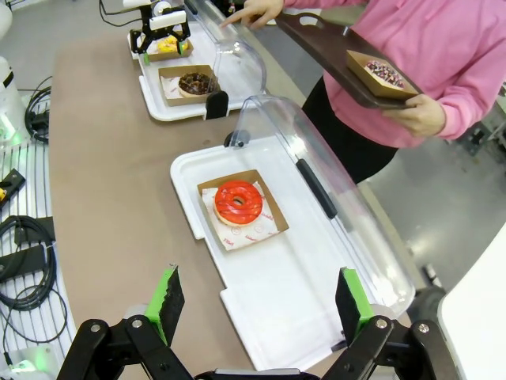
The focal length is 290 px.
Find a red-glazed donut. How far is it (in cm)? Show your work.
Position in the image: (238, 199)
Opposite edges: (214, 203), (262, 203)
Size in the image = 262 - 214 = 48 px
Actual size ≈ 8.8 cm
Distance from the camera = focal length * actual size / size in the image = 290 * 8.8 / 48 = 53.2 cm
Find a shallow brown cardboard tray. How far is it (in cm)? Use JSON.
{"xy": [250, 176], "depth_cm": 57.2}
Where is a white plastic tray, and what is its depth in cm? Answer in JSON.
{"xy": [280, 280], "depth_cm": 49.4}
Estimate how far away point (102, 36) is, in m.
0.77
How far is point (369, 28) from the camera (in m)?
0.59
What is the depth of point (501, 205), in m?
2.42
